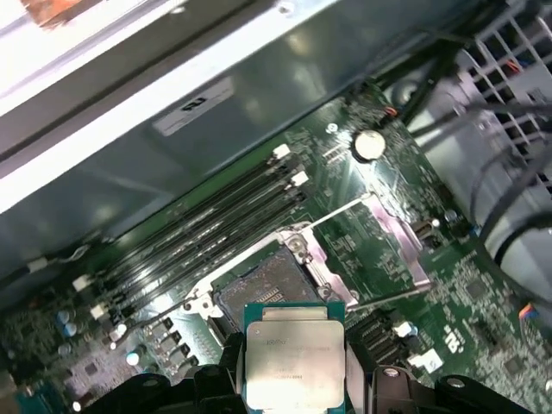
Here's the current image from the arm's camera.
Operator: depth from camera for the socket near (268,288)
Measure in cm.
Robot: Depth: 22.5 cm.
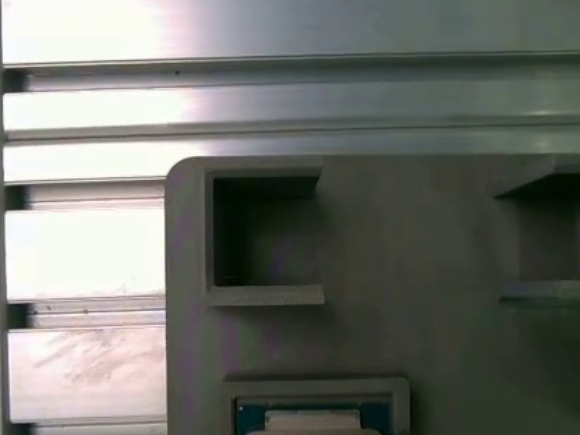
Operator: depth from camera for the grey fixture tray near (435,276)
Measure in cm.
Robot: Depth: 18.0 cm.
